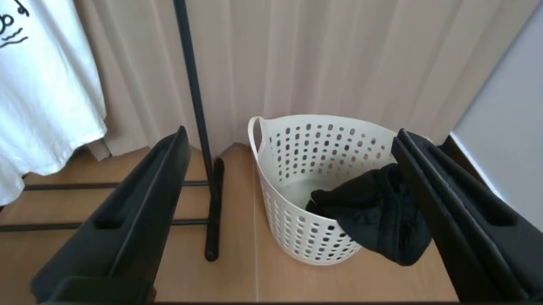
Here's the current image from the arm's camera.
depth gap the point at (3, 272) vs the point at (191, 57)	22 cm
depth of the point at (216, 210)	96 cm
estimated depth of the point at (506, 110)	97 cm
